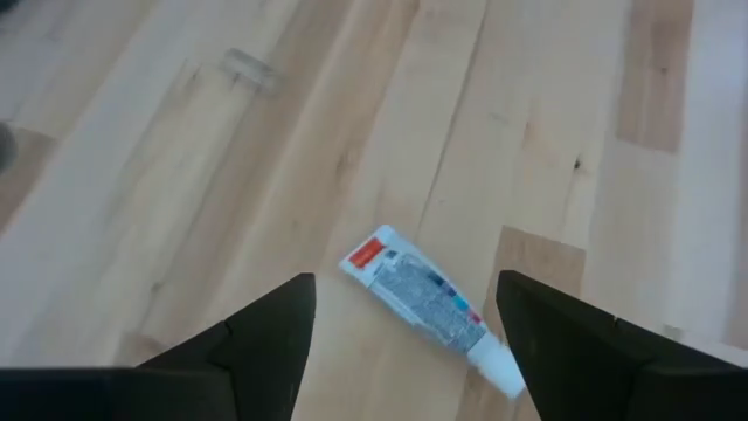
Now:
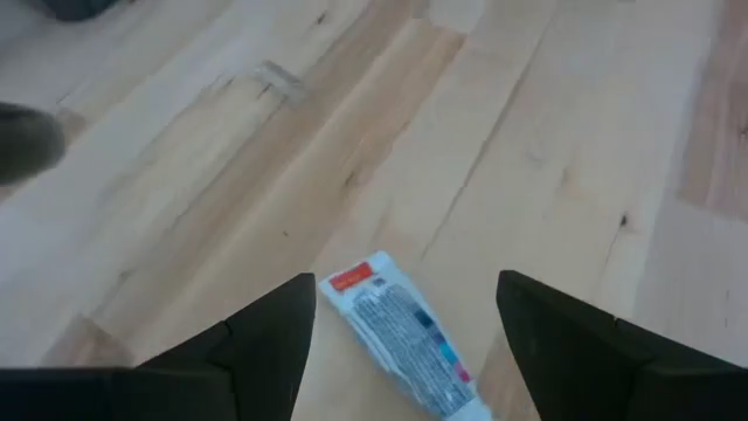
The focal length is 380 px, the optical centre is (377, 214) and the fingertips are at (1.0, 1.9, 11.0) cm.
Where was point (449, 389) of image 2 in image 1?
[466, 330]
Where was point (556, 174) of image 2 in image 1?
[520, 130]
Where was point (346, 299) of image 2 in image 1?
[367, 274]
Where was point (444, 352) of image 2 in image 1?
[457, 303]
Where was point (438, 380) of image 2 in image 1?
[457, 325]
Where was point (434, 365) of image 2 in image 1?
[451, 314]
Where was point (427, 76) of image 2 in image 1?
[390, 46]
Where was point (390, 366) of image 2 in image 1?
[414, 320]
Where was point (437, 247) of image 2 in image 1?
[431, 213]
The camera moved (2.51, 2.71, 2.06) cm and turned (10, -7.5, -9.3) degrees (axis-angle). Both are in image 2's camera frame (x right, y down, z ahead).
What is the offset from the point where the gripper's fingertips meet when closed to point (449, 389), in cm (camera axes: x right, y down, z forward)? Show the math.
Match in image 1: (466, 330)
Lens distortion: small
Without the rotation = (466, 330) rotated by (-10, 7.5, 9.3) degrees = (501, 433)
Disparity in x = 501 - 449 = 52 px
Pixels from centre = 501 - 377 = 124 px
Depth = (focal length * move right - pixels from centre * move ahead) / disparity = (380 * 2.51 - 124 * 2.06) / 52 = (953.8 - 255.44) / 52 = 698.36 / 52 = 13.4 cm
Right of the camera = (x - centre x) * depth / focal length = (449 - 377) * 13.4 / 380 = 2.5 cm
Down from the camera = (y - centre y) * depth / focal length = (389 - 214) * 13.4 / 380 = 6.2 cm
Offset = (right, down, depth) - fingertips = (2.5, 6.2, 13.4) - (1.0, 1.9, 11.0) = (1.5, 4.3, 2.4) cm
Between the fingers? no
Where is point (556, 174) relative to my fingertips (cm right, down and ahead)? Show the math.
Match in image 1: (520, 130)
Lens distortion: small
Without the rotation = (520, 130) rotated by (-10, 7.5, 9.3) degrees = (584, 224)
Disparity in y = 224 - 174 = 50 px
Pixels from centre = 224 - 214 = 10 px
Depth = (focal length * move down - pixels from centre * move ahead) / disparity = (380 * 2.71 - 10 * 2.06) / 50 = (1029.8 - 20.6) / 50 = 1009.2 / 50 = 20.2 cm
Right of the camera = (x - centre x) * depth / focal length = (556 - 377) * 20.2 / 380 = 9.5 cm
Down from the camera = (y - centre y) * depth / focal length = (174 - 214) * 20.2 / 380 = -2.1 cm
Offset = (right, down, depth) - fingertips = (9.5, -2.1, 20.2) - (1.0, 1.9, 11.0) = (8.5, -4.0, 9.2) cm
Between the fingers? no
